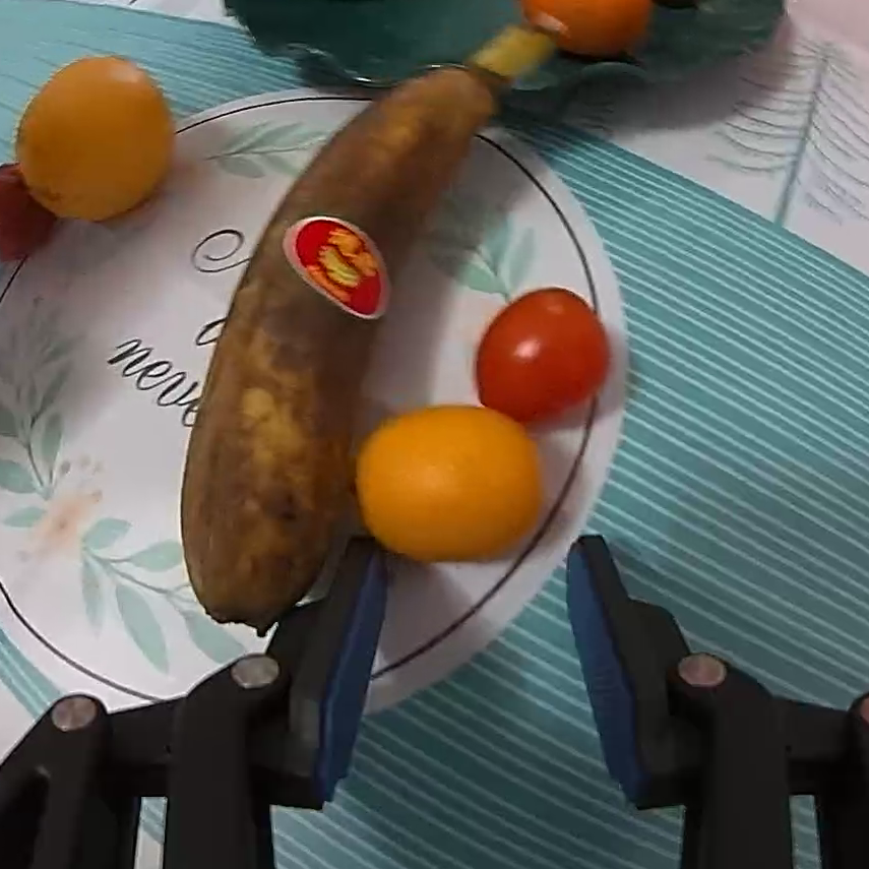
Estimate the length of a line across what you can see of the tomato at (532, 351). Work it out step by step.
Real span ~ 2.7 cm
Edges: (487, 328), (602, 386)
Apparent span = sqrt((602 - 487)**2 + (386 - 328)**2) = 129 px
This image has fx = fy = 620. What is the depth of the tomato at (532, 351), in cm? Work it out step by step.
Distance from the camera = focal length * real span / apparent span = 620 * 2.7 / 129 = 13.0 cm
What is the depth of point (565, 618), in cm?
12.3
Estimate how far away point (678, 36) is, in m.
0.200
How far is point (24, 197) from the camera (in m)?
0.154
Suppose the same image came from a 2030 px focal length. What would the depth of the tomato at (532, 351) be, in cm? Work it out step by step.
Distance from the camera = focal length * real span / apparent span = 2030 * 2.7 / 129 = 42.5 cm
